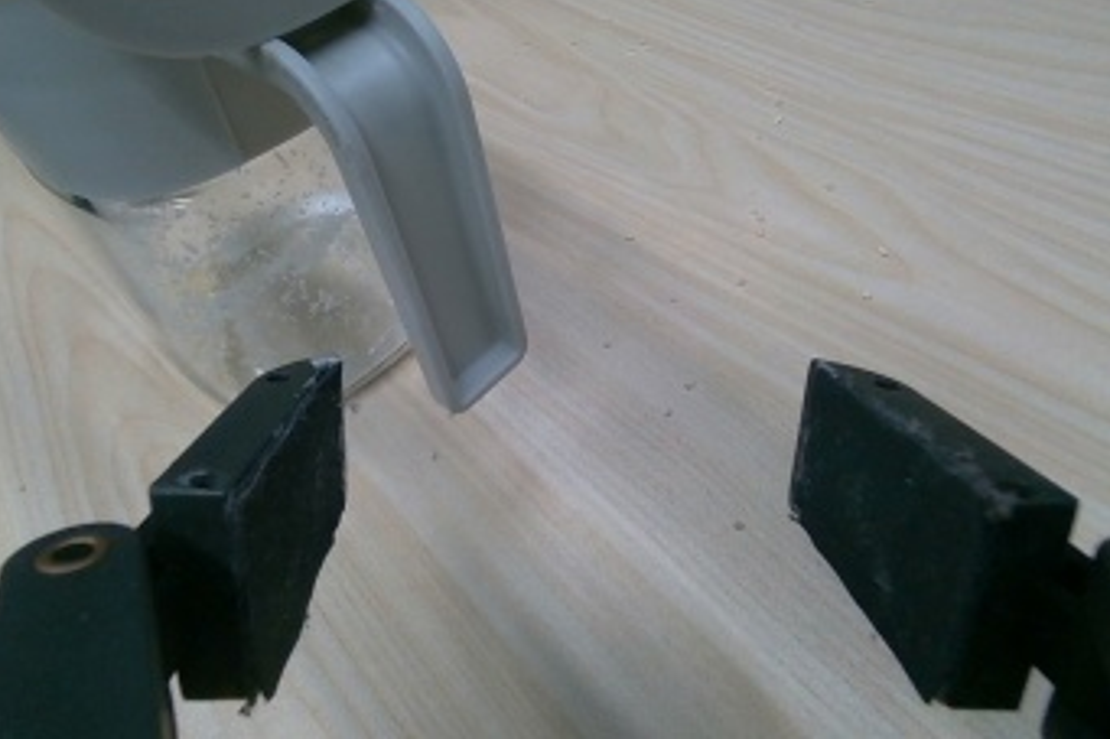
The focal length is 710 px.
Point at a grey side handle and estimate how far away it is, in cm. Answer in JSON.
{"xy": [369, 76], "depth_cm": 10.0}
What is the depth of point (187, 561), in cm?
6.5
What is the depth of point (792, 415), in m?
0.154
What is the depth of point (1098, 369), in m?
0.152
